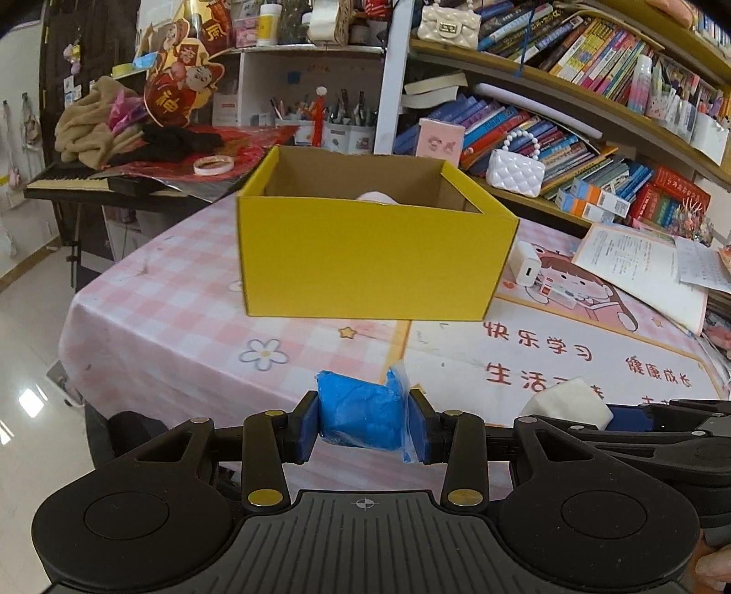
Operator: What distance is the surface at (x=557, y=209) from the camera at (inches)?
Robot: 26.4 in
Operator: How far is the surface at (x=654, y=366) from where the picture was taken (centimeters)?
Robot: 33.6 cm
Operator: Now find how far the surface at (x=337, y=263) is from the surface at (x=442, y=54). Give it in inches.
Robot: 25.2 in
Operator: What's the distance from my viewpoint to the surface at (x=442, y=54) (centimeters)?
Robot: 58.1 cm
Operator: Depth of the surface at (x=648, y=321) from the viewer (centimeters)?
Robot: 42.4 cm
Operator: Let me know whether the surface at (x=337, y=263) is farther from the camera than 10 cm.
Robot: yes
